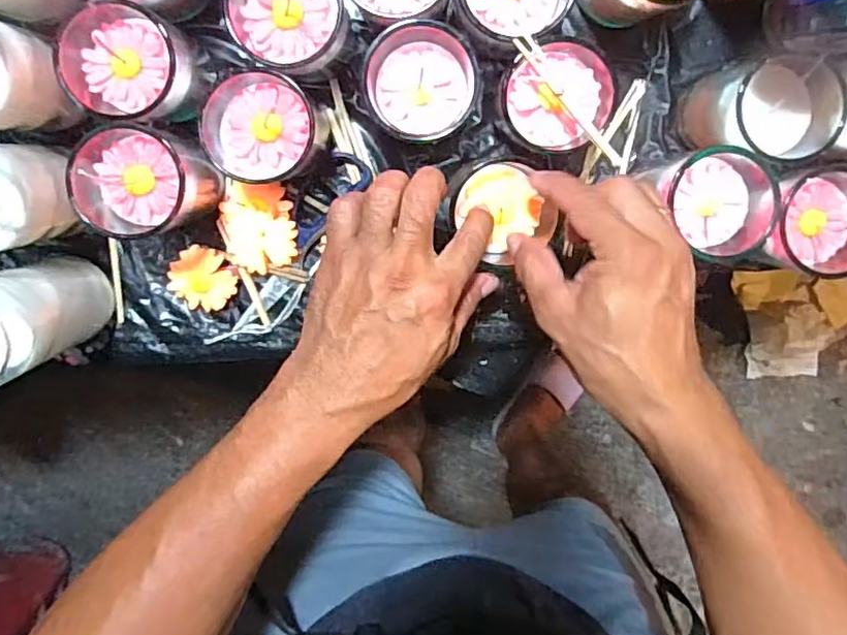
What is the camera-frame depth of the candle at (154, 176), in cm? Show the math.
Edges: (67, 182), (222, 182)
Real size parallel to the image plane ≈ 10.6 cm
Size in pixels = 222 - 67 = 155 px
Focal length ≈ 610 px
Depth = focal length * real size / size in pixels = 610 * 10.6 / 155 = 41.7 cm
